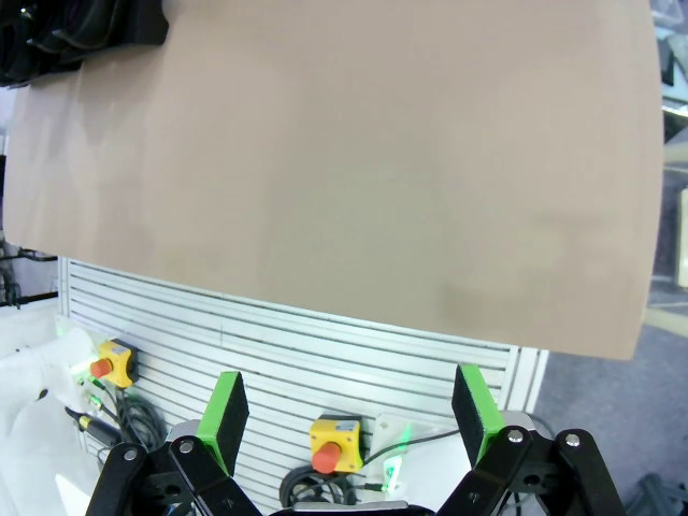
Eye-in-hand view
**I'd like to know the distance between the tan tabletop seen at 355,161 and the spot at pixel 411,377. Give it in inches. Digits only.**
13.2

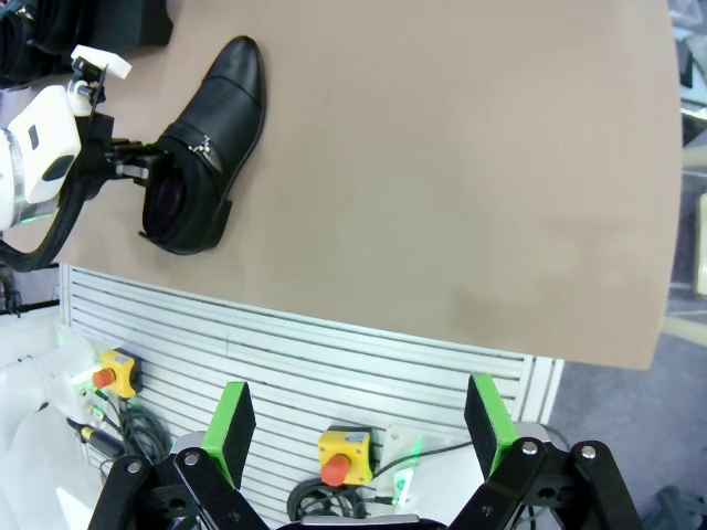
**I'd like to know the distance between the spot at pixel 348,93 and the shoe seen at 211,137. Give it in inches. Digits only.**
6.3

